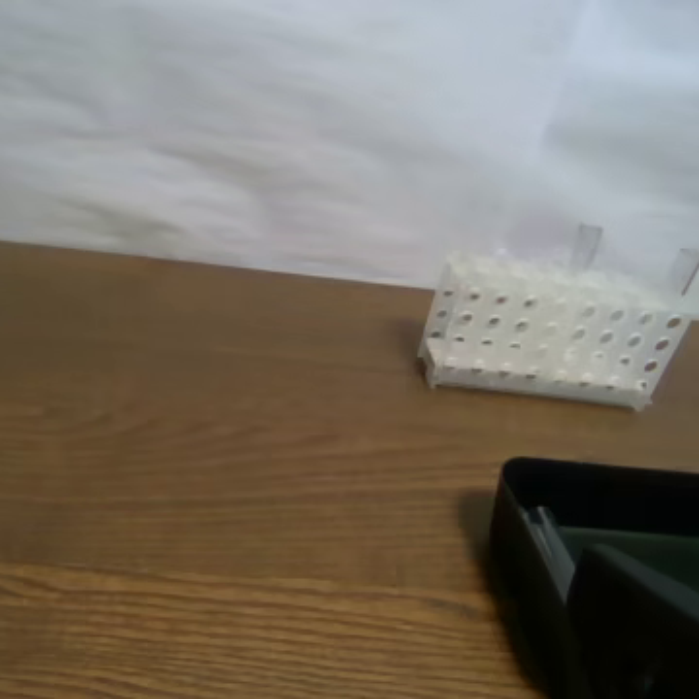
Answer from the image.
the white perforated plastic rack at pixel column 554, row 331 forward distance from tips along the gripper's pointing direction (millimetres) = 356
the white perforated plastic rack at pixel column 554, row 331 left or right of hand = right
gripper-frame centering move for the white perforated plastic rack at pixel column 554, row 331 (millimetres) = 207 right; 117 down
